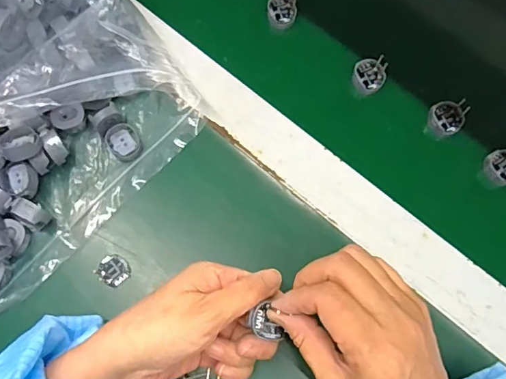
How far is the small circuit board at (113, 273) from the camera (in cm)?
37.6
